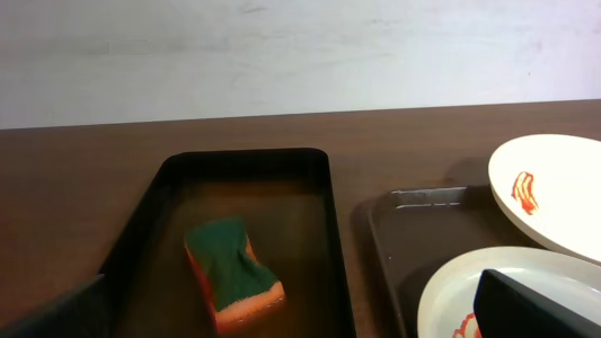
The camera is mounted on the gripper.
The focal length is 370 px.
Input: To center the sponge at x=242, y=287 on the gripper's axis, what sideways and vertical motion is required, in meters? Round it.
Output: left: 0.04 meters, down: 0.14 meters
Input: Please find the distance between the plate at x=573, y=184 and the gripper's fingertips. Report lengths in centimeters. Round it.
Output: 42 centimeters
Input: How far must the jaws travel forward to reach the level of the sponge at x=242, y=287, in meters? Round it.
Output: 0.14 meters
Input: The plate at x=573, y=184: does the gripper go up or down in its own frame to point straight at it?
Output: down
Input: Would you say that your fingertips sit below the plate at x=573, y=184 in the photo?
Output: yes
